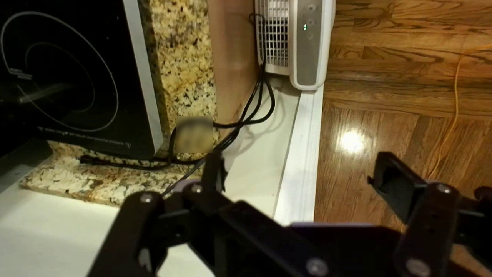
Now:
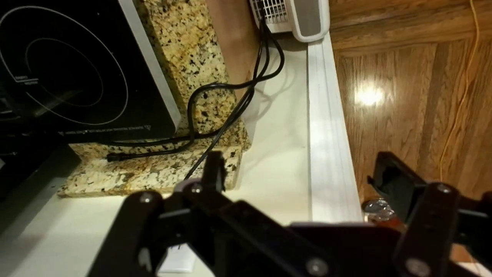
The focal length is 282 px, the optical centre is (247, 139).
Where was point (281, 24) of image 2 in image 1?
[281, 68]
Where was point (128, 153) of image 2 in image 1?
[102, 159]
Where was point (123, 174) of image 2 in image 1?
[91, 180]
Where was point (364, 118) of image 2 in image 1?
[341, 167]
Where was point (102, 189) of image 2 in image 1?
[66, 190]
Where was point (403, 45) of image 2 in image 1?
[389, 109]
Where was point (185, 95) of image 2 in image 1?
[172, 122]
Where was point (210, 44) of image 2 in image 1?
[207, 85]
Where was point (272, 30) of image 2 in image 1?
[271, 71]
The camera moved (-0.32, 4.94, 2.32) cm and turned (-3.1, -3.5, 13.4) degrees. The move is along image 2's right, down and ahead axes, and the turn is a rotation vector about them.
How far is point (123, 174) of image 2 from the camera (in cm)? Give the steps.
Same point in image 1: (91, 180)
Lens distortion: small
Without the rotation = (91, 180) rotated by (3.1, 3.5, -13.4) degrees = (125, 195)
Shift in y = 195 - 174 = 21 px
Pixels from centre = 195 - 139 = 56 px
Depth = (focal length * move down - pixels from centre * move ahead) / shift = (282 * 4.94 - 56 * 2.32) / 21 = (1393.08 - 129.92) / 21 = 1263.16 / 21 = 60.2 cm
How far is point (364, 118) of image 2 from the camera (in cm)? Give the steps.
Same point in image 1: (341, 167)
Lens distortion: small
Without the rotation = (341, 167) rotated by (3.1, 3.5, -13.4) degrees = (362, 127)
Shift in y = 127 - 118 = 9 px, too small to triangulate
Estimated depth ~ 160.4 cm
